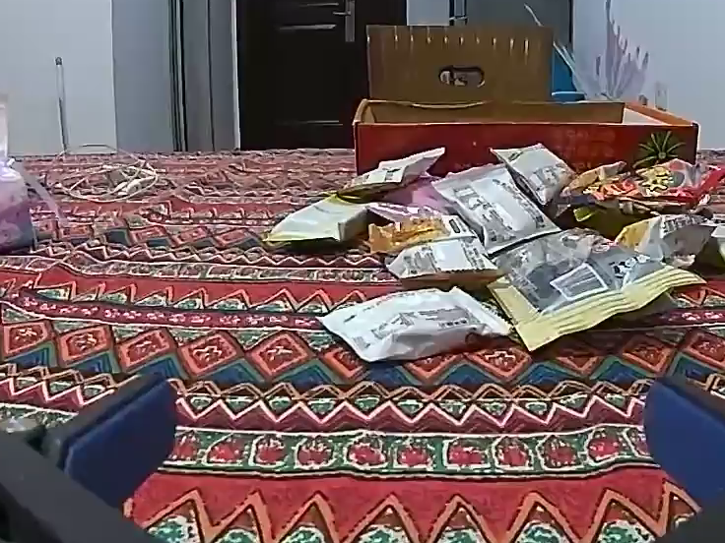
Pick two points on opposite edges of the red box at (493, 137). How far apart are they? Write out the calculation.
True size ≈ 32.1 cm
Edge pixels: (354, 136), (696, 139)
Size in pixels = √((696 - 354)² + (139 - 136)²) = 342 px
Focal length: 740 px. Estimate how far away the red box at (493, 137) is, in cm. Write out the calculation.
Depth = focal length × true size / size in pixels = 740 × 32.1 / 342 = 69.5 cm
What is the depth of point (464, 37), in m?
1.51
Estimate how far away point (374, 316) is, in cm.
35.8
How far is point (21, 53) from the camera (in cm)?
274.8
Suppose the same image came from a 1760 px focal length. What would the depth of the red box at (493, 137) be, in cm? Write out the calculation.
Depth = focal length × true size / size in pixels = 1760 × 32.1 / 342 = 165.2 cm
